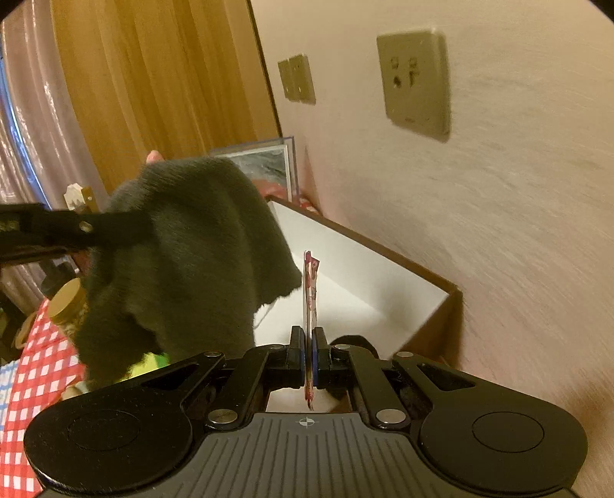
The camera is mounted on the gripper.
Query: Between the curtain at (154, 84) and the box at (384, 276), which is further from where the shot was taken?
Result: The curtain is the farther one.
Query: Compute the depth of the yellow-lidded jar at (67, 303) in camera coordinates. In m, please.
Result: It's 0.328 m away.
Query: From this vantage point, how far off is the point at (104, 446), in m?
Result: Depth: 0.038 m.
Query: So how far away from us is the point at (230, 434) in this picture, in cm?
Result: Somewhere near 5.0 cm.
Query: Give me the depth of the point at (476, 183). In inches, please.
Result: It's about 7.1 in away.
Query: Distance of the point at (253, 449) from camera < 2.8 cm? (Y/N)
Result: N
